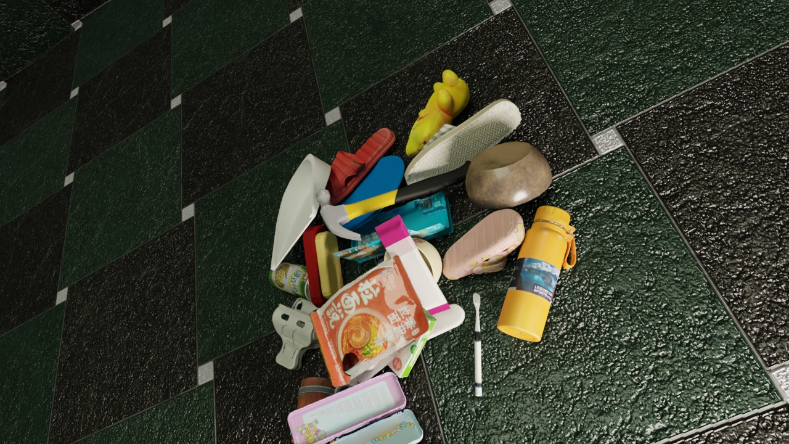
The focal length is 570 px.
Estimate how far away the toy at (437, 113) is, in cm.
124.9
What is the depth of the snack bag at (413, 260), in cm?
105.6
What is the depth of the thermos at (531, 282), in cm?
99.2
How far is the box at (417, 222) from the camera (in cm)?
116.5
